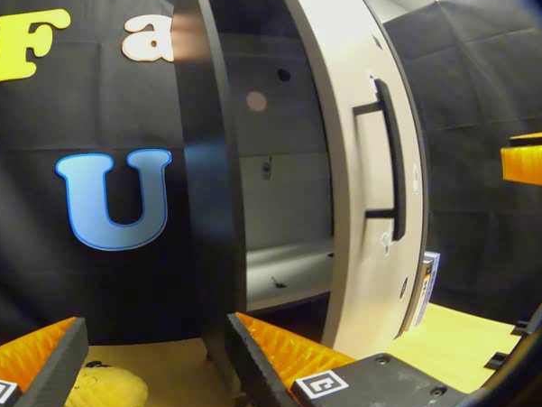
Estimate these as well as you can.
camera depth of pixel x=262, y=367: 9.9 centimetres
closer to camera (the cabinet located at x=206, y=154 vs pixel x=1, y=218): The cabinet located at x=206, y=154
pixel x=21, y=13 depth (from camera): 47.8 centimetres
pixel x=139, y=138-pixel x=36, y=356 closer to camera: Pixel x=36, y=356
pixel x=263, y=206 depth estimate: 69.9 centimetres
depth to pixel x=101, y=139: 66.3 centimetres
